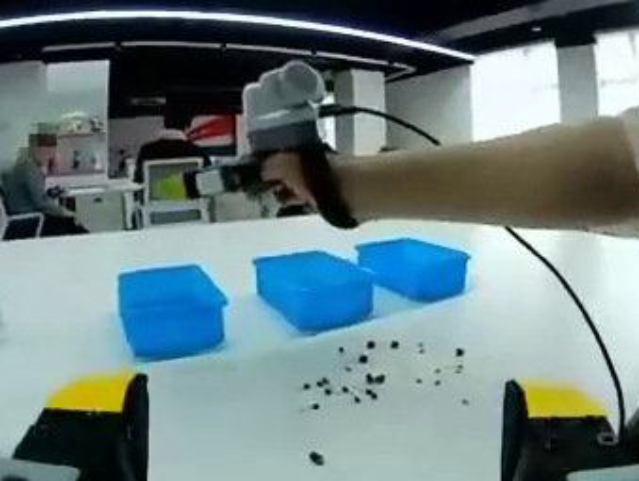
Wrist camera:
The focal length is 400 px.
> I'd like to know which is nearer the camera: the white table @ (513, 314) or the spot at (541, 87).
The white table @ (513, 314) is the nearer one.
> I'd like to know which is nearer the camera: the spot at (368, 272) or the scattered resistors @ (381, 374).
The scattered resistors @ (381, 374) is the nearer one.
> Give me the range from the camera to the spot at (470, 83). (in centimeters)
About 465.1 centimeters.
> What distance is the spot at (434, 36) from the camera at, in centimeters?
Around 429.3 centimeters.
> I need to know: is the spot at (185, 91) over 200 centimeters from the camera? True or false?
true
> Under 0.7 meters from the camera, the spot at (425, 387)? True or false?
true
